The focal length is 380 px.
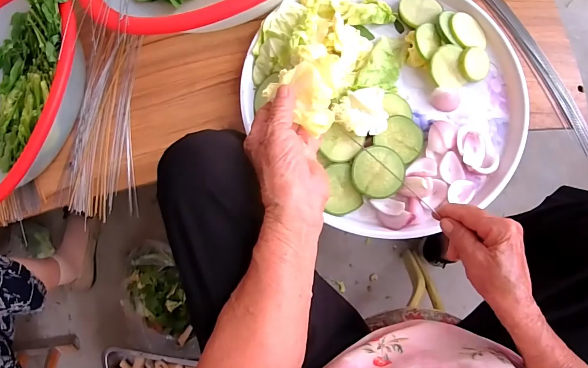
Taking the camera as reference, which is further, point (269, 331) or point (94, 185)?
point (94, 185)

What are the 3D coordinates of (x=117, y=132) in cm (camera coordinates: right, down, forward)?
(-25.5, -8.3, 50.5)

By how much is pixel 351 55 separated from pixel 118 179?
35.4cm

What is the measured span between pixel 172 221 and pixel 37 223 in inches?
30.72

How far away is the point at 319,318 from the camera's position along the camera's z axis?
1.182 ft

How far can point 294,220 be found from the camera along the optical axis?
312mm

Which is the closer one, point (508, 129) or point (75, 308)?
point (508, 129)

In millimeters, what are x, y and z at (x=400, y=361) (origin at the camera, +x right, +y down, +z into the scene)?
(98, 160, 310)

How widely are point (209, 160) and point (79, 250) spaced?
0.631m

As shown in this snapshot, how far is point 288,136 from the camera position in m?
0.328

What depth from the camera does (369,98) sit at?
431mm

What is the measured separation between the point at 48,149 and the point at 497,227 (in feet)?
1.829

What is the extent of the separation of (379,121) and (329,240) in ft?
1.230

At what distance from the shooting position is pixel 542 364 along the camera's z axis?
26.2 cm

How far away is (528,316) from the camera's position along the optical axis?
27.5 cm

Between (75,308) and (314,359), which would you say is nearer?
(314,359)

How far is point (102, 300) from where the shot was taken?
0.810 meters

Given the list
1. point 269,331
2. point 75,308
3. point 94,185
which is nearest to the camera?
point 269,331

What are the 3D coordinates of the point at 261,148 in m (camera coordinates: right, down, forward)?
(-0.028, -0.031, 0.334)

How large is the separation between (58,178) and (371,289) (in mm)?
622

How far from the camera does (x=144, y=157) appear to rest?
0.496 meters

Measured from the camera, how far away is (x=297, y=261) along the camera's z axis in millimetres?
310

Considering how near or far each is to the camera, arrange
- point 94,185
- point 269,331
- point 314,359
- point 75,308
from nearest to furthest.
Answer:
point 269,331 → point 314,359 → point 94,185 → point 75,308
